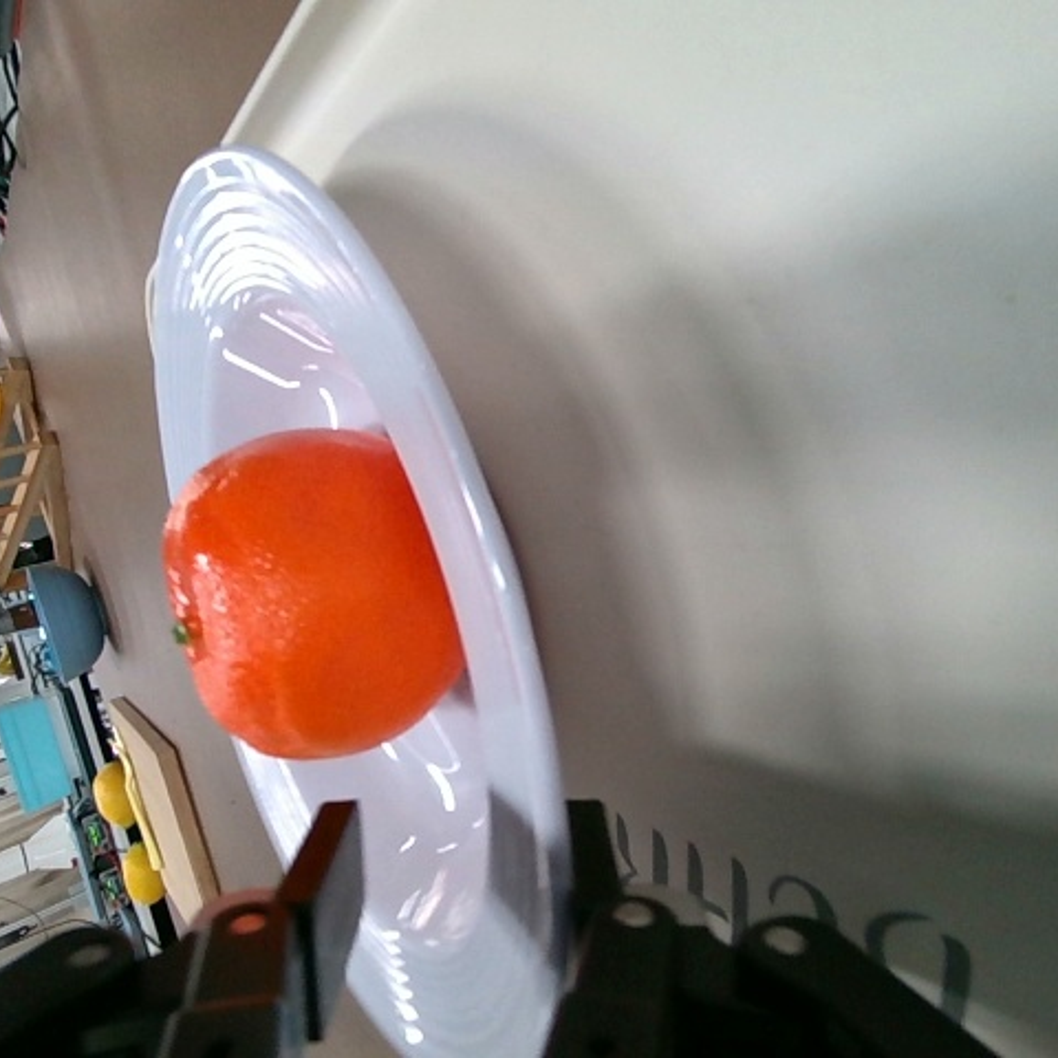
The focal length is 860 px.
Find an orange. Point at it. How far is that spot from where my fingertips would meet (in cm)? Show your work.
Where the fingertips would meet: at (460, 843), depth ≈ 16.4 cm
Orange: at (316, 598), depth ≈ 16.1 cm
Forward = object depth − fingertip depth = 16.1 − 16.4 = -0.3 cm
Right of the fingertips ≈ -2.7 cm
Down from the fingertips ≈ -4.7 cm
Straight-line distance = √(forward² + right² + down²) = √((-0.3)² + (-2.7)² + (-4.7)²) = 5.4 cm
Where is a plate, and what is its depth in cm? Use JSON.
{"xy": [250, 331], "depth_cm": 21.7}
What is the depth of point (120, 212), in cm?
42.4
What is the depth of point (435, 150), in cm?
17.3
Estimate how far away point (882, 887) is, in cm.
12.6
